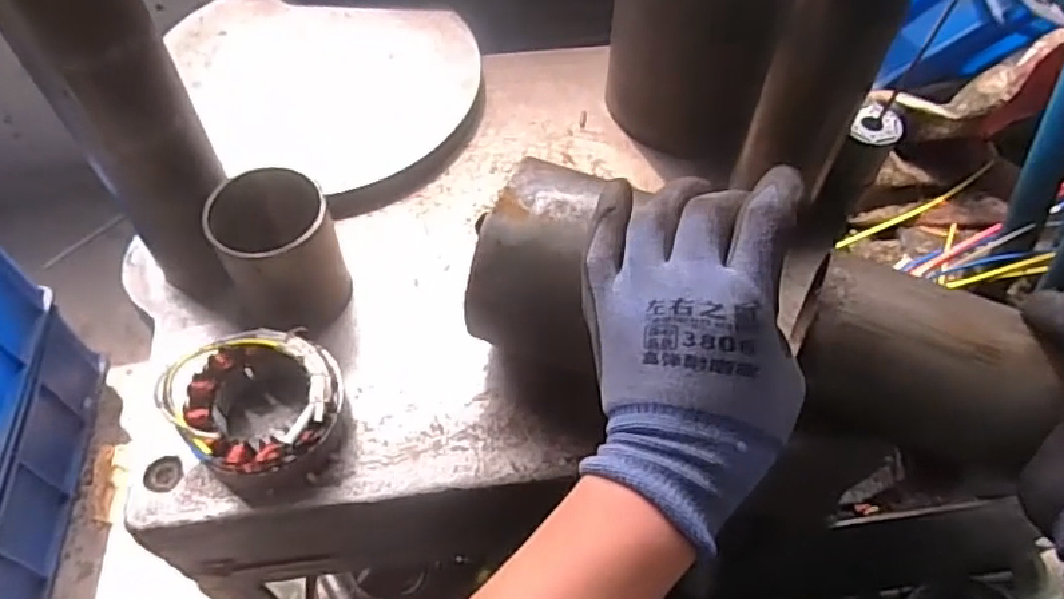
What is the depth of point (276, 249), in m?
0.429
